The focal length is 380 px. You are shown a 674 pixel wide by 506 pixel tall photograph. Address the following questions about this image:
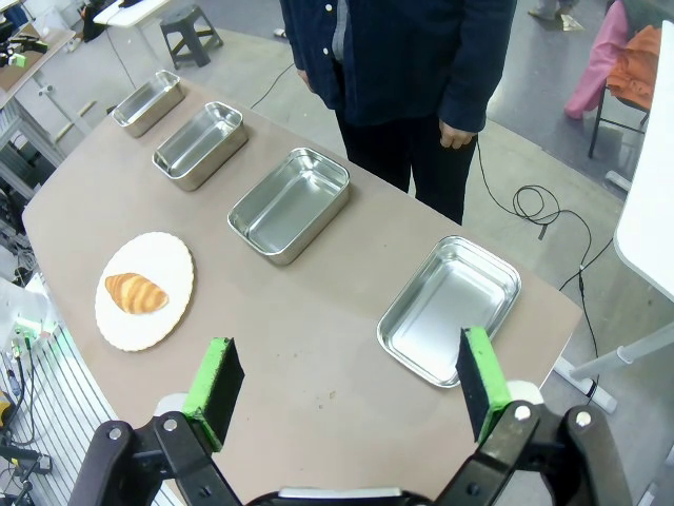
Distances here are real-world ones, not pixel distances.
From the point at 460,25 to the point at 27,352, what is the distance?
1.227 m

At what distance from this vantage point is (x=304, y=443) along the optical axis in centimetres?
46.3

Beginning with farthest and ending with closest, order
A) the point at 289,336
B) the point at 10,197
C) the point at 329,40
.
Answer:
the point at 10,197 > the point at 329,40 > the point at 289,336

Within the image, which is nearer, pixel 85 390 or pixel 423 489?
pixel 423 489

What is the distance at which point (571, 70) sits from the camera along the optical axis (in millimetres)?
1819

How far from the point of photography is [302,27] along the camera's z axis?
2.034 feet

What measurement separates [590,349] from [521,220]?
60.7 cm

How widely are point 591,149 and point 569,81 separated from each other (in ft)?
1.931

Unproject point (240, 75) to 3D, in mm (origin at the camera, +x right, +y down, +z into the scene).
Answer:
(-642, -1228, 2268)

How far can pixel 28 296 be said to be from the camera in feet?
2.570

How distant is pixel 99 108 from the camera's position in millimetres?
2428

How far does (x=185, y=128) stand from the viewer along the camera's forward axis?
714 mm

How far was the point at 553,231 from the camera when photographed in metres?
1.431

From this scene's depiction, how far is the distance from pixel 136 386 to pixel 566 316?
26.47 inches

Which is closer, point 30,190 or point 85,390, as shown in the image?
point 85,390

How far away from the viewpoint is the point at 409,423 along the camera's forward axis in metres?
0.451

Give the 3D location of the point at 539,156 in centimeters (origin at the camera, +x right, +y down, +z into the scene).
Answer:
(96.6, -49.7, 159.8)

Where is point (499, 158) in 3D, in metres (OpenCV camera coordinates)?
(0.761, -0.478, 1.635)

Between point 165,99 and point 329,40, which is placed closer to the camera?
point 329,40

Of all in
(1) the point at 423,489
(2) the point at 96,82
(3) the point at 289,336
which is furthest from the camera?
(2) the point at 96,82

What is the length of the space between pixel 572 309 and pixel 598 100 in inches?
61.88

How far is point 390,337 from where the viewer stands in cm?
50.0

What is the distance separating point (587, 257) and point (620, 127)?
91.8 centimetres
